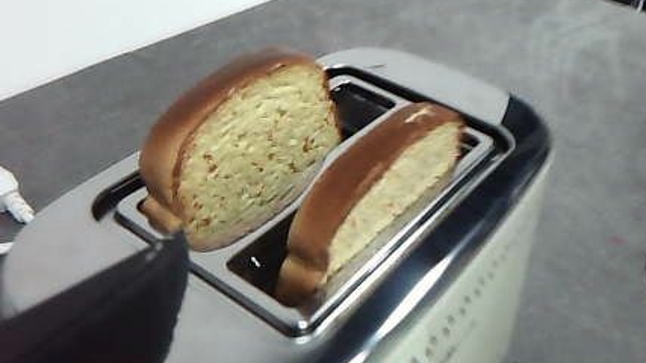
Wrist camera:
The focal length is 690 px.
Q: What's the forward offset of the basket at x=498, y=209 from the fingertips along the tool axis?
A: No basket in view
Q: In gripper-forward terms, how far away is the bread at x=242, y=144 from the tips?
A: 16.4 centimeters
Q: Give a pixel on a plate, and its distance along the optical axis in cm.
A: No plate visible
